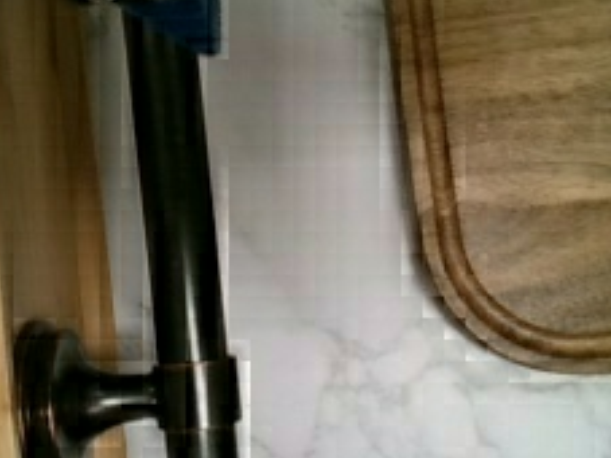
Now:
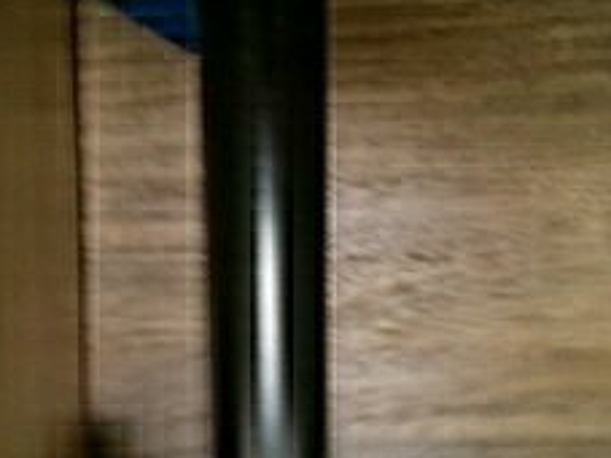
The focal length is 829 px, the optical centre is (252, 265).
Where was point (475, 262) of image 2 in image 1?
out of view
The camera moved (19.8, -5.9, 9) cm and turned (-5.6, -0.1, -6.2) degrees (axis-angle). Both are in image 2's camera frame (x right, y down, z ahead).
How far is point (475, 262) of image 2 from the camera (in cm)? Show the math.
Same point in image 1: out of view, so can't triangulate
Depth by eye ≈ 20.3 cm
